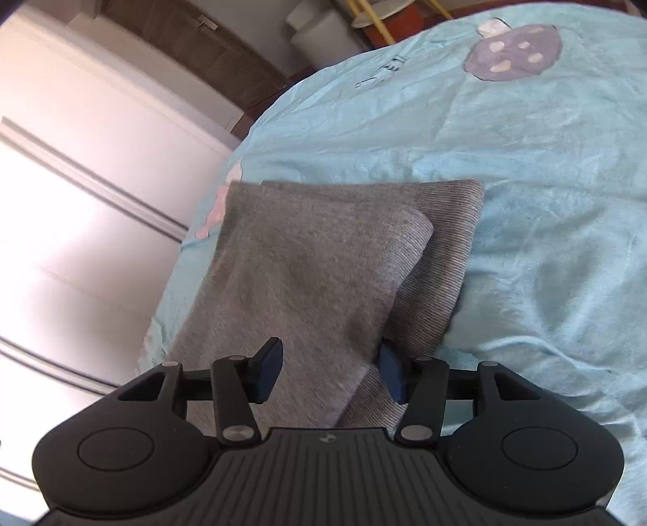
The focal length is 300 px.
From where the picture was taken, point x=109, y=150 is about 955 mm away.
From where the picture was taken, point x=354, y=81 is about 284 mm away.
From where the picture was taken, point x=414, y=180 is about 176 mm away.
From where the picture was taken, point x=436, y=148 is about 172 mm away.
